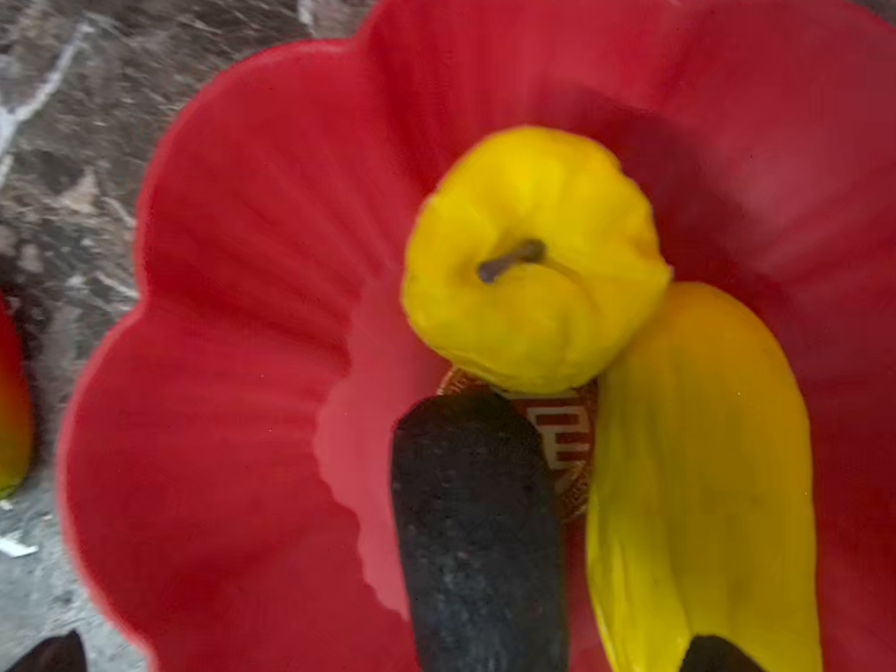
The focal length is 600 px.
Quick question: the dark fruit at 470,474 or the red flower bowl at 777,116, which is farther from the gripper's fingertips? The red flower bowl
If the red flower bowl at 777,116 stays put, which way does the round yellow fruit at 535,271 go to reach it, right or left? Right
To drag the red flower bowl at 777,116 across to the round yellow fruit at 535,271, does it go up or down in the image? Down
Determine whether a 10 cm forward translation of the gripper leaves the fingertips short of the point level with the round yellow fruit at 535,271. Reply YES or NO. NO
